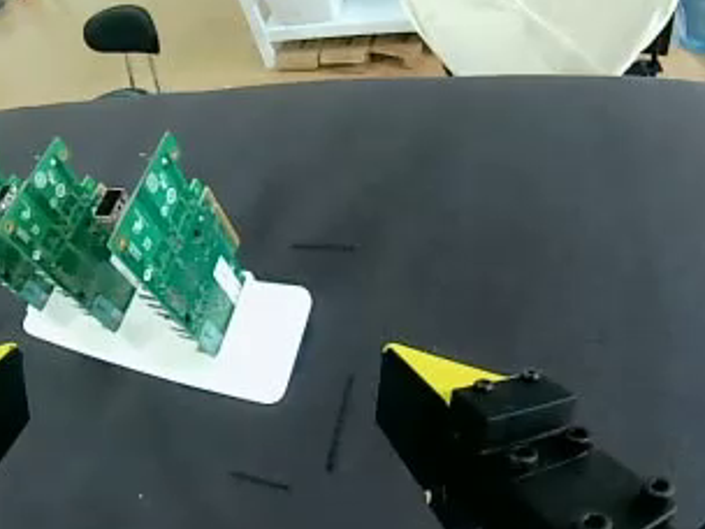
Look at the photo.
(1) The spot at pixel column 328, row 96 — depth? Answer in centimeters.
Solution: 42.1 cm from the camera.
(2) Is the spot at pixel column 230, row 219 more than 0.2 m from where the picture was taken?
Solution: Yep.
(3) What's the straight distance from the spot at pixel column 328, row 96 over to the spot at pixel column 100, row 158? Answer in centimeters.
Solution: The distance is about 23.6 cm.
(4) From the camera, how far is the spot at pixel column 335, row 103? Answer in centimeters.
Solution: Roughly 41.5 cm.
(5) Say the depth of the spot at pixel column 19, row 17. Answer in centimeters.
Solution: Around 278.0 cm.
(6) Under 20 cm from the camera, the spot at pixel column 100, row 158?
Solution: Nope.
